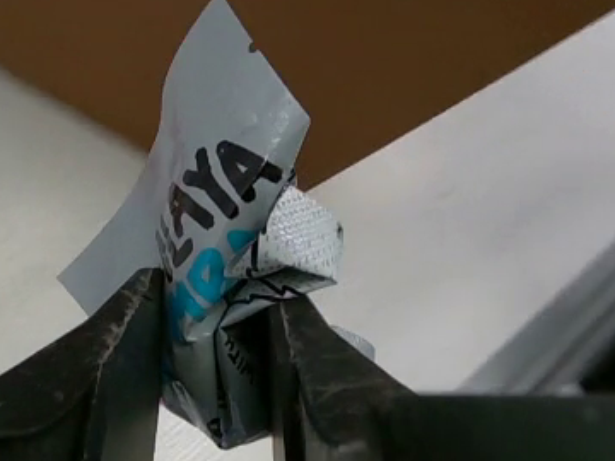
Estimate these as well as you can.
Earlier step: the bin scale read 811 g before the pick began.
Input: Is the spot at pixel 195,38 further away from the camera than the spot at pixel 368,217? Answer yes or no.
Output: no
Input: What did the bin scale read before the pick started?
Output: 811 g
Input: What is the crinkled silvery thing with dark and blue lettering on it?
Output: It looks like a crumpled packet or wrapper.
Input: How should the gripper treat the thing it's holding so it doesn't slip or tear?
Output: Keep a steady, gentle grip on the bunched-up part and avoid pulling at the loose flap.
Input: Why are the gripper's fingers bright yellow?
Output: They aren't yellow; the gripper's fingers are black or very dark.
Input: How far is the silvery blue-grey snack packet @ 221,198 from me, looking through this camera? Use inches. Answer in a sentence.
Output: Relative to the camera, the silvery blue-grey snack packet @ 221,198 sits at a depth of 4.8 in.
Input: I need to know: is the spot at pixel 427,439 nearer the camera than the spot at pixel 159,164 is? Answer yes or no.
Output: yes
